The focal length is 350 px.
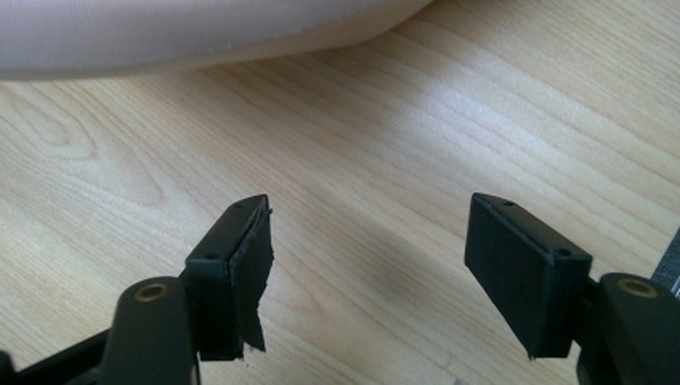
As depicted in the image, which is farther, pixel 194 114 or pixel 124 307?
pixel 194 114

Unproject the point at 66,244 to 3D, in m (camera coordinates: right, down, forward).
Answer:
(-0.114, 0.021, 0.144)

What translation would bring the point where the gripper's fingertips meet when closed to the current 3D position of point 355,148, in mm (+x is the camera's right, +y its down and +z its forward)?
(-2, -27, 33)

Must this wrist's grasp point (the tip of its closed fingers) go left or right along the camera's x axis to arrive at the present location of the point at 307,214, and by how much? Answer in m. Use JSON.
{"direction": "left", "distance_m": 0.022}

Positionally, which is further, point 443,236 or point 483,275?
point 443,236

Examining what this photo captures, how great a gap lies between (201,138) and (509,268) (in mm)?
125

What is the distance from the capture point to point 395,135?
14.5 centimetres

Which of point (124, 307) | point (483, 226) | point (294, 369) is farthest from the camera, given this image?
point (294, 369)

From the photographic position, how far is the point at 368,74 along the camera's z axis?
149 millimetres

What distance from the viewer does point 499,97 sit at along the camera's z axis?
0.15m

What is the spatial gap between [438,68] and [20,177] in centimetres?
18.5

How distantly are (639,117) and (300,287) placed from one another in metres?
0.16

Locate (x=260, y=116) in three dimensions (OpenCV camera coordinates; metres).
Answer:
(-0.033, -0.033, 0.148)

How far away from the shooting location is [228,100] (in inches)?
5.87

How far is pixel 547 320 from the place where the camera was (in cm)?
7.1

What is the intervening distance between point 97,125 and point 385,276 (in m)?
0.14

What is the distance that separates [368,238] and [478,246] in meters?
0.05

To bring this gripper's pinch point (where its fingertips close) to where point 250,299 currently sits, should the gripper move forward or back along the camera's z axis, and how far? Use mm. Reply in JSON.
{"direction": "back", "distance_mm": 32}

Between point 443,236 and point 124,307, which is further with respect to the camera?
point 443,236

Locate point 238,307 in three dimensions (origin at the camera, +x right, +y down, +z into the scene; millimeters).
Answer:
(-20, 23, 71)

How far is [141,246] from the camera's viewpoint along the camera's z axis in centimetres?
14.3

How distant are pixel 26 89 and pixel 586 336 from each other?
0.714ft

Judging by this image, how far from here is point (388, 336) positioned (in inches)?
5.38

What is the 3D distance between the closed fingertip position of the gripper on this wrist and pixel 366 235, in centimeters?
3.0

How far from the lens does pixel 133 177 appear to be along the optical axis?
14.7cm

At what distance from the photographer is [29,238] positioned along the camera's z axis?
14.5cm

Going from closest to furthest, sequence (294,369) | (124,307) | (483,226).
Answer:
(124,307) < (483,226) < (294,369)
